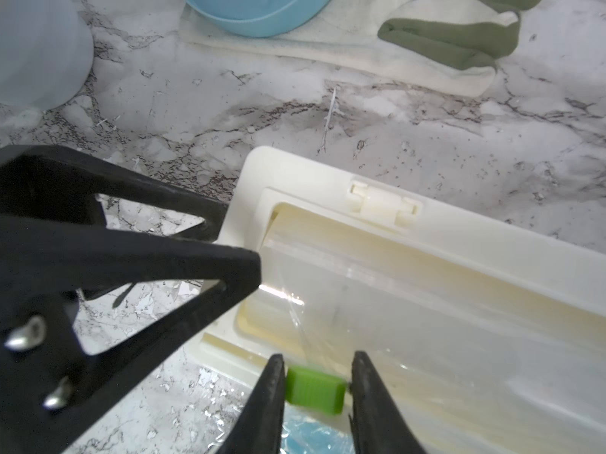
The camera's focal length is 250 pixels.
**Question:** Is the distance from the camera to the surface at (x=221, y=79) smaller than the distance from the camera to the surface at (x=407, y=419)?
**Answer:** No.

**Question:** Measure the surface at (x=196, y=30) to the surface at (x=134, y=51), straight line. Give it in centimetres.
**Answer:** 6.1 cm.

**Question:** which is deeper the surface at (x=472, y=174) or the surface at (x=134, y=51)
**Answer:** The surface at (x=134, y=51).

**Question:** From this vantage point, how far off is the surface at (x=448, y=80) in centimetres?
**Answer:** 16.8 cm.

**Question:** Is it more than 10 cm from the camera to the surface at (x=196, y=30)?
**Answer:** Yes.

